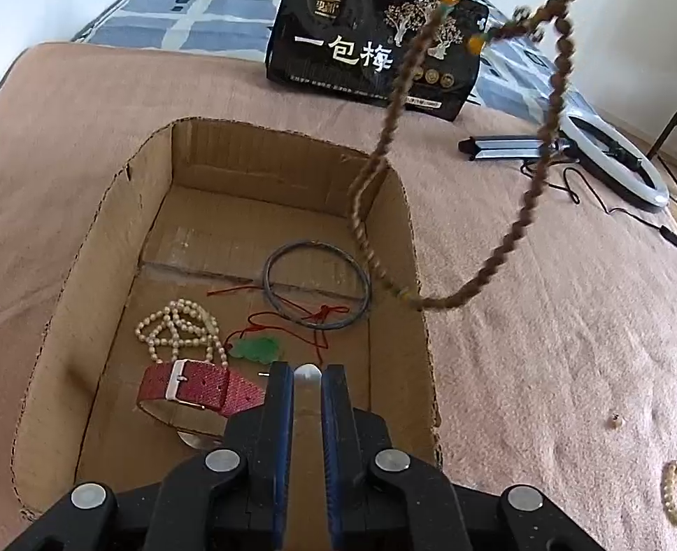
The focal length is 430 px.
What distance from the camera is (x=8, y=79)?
321 mm

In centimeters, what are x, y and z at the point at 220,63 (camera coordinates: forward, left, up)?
(43.1, 12.9, 23.9)

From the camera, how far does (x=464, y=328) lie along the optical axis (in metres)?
0.304

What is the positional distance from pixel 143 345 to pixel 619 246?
509 millimetres

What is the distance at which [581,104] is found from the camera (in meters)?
0.791

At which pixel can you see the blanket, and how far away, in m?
[582, 330], 0.338 m

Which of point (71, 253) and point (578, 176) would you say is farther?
point (578, 176)

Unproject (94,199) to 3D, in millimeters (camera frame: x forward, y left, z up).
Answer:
(278, 179, 56)

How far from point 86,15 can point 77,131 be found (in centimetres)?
35.4

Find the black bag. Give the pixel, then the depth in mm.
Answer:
(373,36), 409 mm

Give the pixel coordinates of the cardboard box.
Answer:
(415,246)

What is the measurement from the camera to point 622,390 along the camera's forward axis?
1.008ft

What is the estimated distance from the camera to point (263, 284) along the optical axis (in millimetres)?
272

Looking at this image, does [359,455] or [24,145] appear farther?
[24,145]

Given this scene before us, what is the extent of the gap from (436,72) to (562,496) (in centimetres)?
42.8

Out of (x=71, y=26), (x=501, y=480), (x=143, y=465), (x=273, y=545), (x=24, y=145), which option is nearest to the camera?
(x=273, y=545)

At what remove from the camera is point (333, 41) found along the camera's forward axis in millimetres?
399

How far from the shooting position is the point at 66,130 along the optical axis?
0.313 metres

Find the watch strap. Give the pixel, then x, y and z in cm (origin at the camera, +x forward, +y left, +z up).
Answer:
[201, 386], at (16.5, 5.5, -4.5)

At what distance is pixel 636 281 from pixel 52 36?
0.784m

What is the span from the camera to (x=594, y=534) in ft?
0.732
